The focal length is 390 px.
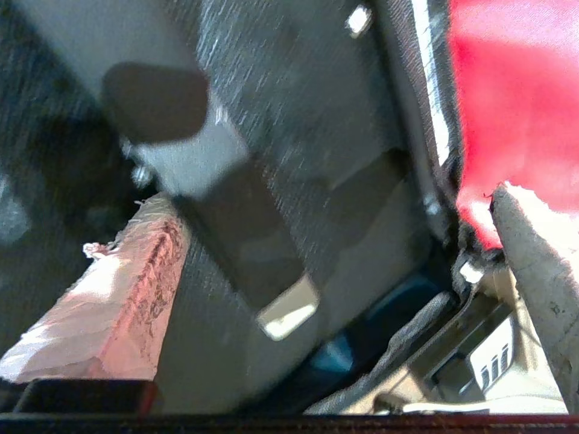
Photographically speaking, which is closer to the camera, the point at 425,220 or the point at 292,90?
the point at 292,90

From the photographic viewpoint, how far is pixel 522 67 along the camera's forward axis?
151 mm

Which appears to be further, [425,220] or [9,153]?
[425,220]

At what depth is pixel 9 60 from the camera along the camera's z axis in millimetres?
108

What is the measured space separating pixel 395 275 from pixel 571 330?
127 millimetres

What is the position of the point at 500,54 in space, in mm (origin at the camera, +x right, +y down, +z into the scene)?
(85, -66, 151)

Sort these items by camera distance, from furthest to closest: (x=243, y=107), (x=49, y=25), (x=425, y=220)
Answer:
(x=425, y=220), (x=243, y=107), (x=49, y=25)

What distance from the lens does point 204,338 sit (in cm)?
17.5

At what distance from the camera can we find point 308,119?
0.150m

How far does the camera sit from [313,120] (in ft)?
0.494

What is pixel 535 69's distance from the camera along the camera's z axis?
0.150 meters

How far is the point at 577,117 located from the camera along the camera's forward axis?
15.4cm

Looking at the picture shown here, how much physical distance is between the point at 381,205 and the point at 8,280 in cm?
14.7

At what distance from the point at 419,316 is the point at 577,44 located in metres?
0.136

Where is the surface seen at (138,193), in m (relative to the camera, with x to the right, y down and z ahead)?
(-0.052, -0.008, 0.137)

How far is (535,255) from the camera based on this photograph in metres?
0.094

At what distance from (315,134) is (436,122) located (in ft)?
0.168
